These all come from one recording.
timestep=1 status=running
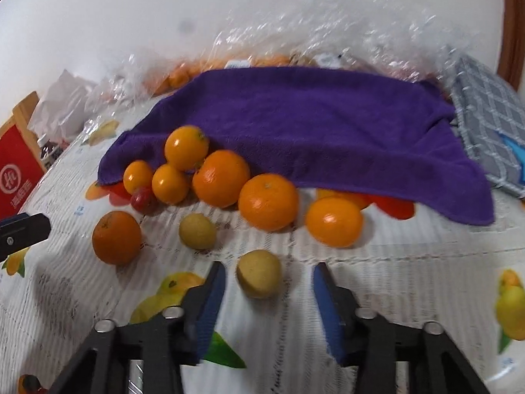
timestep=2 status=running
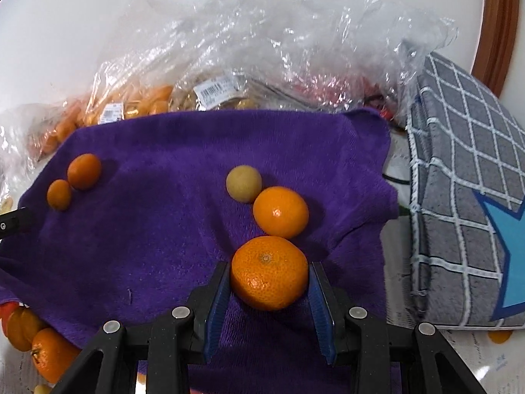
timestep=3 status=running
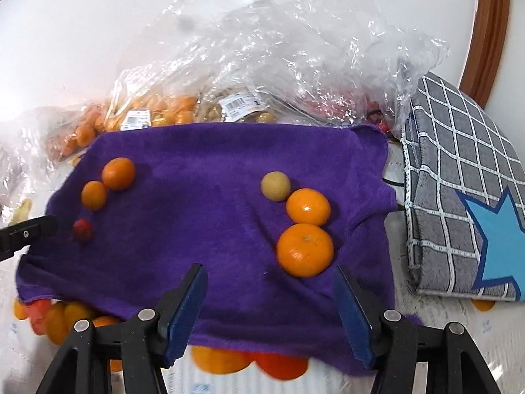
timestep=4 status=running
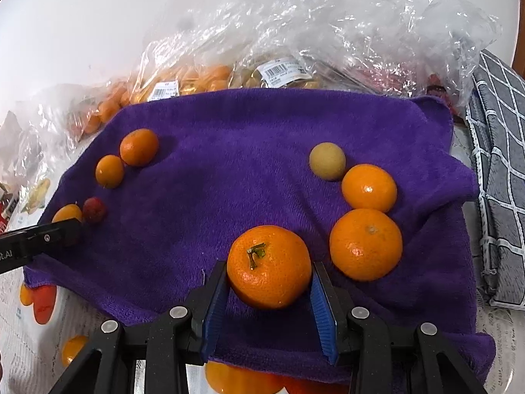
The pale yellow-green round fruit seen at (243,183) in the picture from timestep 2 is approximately 3 cm in width.
